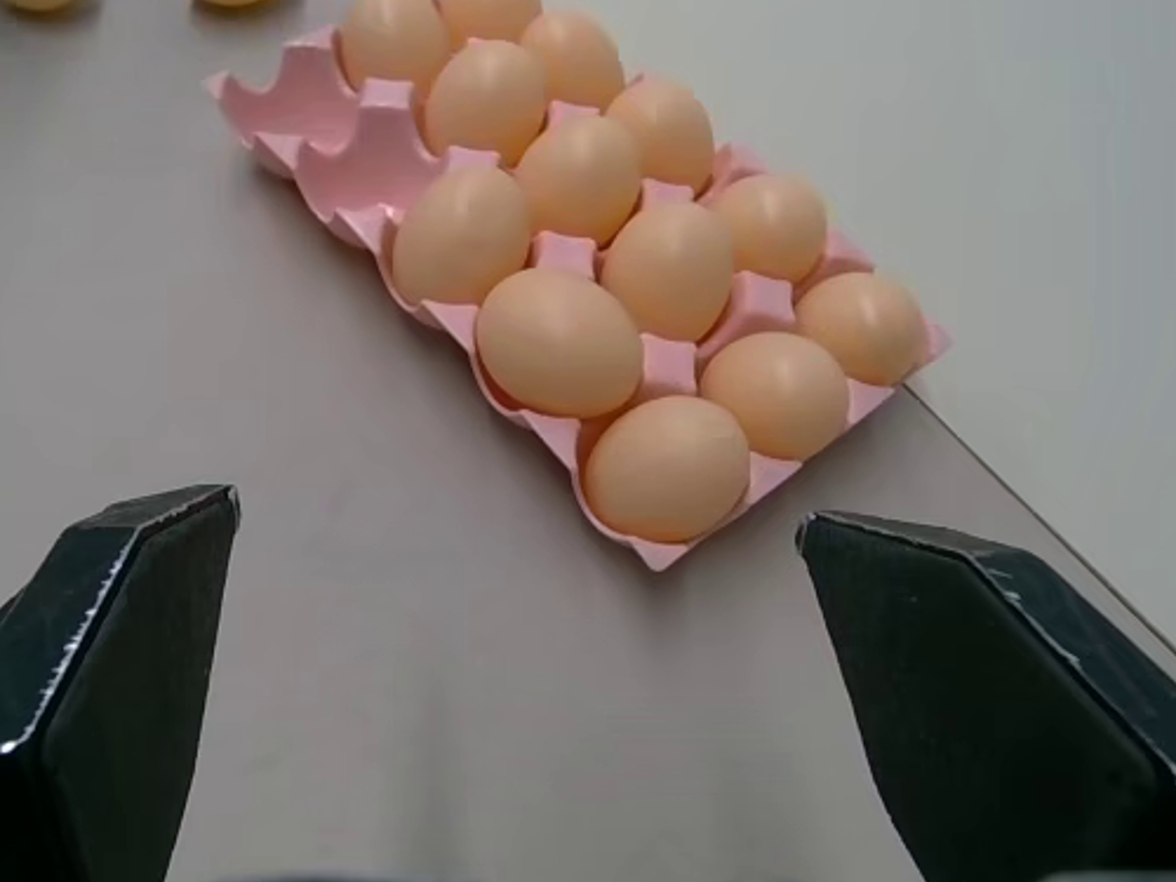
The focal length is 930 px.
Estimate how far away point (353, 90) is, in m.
0.335
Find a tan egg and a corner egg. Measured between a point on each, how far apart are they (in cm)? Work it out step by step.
Tan egg: pixel (862, 316), depth: about 27.8 cm
Corner egg: pixel (779, 382), depth: about 26.1 cm
Difference in the image plane: about 3.8 cm
Depth difference = 27.8 - 26.1 = 1.7 cm
Total distance = sqrt(difference in the image plane^2 + depth difference^2) = sqrt(3.8^2 + 1.7^2) = 4.2 cm
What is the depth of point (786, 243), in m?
0.290
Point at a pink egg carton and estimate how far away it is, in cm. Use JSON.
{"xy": [351, 147], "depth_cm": 31.9}
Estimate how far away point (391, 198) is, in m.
0.320
